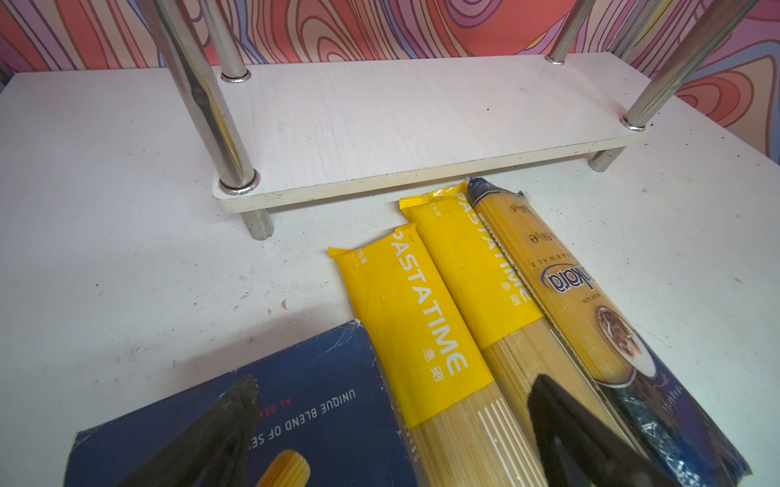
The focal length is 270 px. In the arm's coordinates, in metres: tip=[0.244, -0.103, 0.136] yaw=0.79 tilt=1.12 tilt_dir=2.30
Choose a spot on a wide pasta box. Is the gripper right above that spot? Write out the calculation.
Wide pasta box: pixel (326, 418)
Going straight down, the gripper lands at: (377, 417)
Offset right in the image: about -0.026 m
Offset up in the image: about -0.001 m
Image right, in the arm's axes = (cos(yaw), sin(yaw)) = (cos(0.79), sin(0.79)) = (0.704, 0.710)
Image up, in the arm's axes = (-sin(yaw), cos(yaw)) = (-0.710, 0.704)
Move = offset right * image right + offset up * image up = -0.026 * (0.704, 0.710) + (-0.001) * (-0.710, 0.704) = (-0.018, -0.019) m
Goal = tip + move = (0.244, -0.103) + (-0.018, -0.019) = (0.226, -0.122) m
Length of the move = sqrt((-0.018)^2 + (-0.019)^2) = 0.026 m
Lined up (within 0.02 m)? 0.026 >= 0.02, so no
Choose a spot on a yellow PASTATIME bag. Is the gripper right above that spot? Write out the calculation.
Yellow PASTATIME bag: pixel (513, 332)
Going straight down, the gripper lands at: (377, 417)
Offset right in the image: about 0.112 m
Offset up in the image: about 0.060 m
Image right, in the arm's axes = (cos(yaw), sin(yaw)) = (cos(0.79), sin(0.79)) = (0.704, 0.710)
Image up, in the arm's axes = (-sin(yaw), cos(yaw)) = (-0.710, 0.704)
Move = offset right * image right + offset up * image up = 0.112 * (0.704, 0.710) + 0.060 * (-0.710, 0.704) = (0.036, 0.122) m
Goal = tip + move = (0.244, -0.103) + (0.036, 0.122) = (0.280, 0.019) m
Length of the move = sqrt(0.036^2 + 0.122^2) = 0.127 m
Lined up (within 0.02 m)? 0.127 >= 0.02, so no
